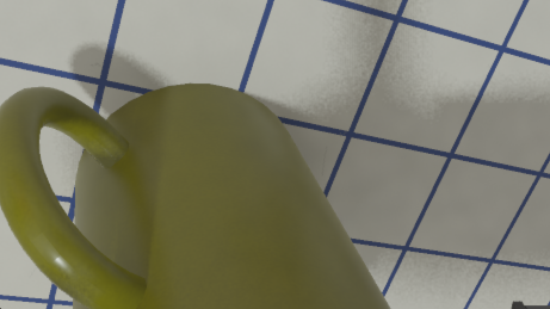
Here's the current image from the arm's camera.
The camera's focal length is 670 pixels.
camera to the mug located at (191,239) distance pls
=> about 5.6 inches
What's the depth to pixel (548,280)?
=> about 11.7 inches
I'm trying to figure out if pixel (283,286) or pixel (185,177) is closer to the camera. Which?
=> pixel (283,286)
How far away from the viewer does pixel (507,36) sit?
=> about 9.1 inches
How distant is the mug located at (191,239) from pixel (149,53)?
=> about 3.2 inches
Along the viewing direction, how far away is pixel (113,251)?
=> about 6.0 inches
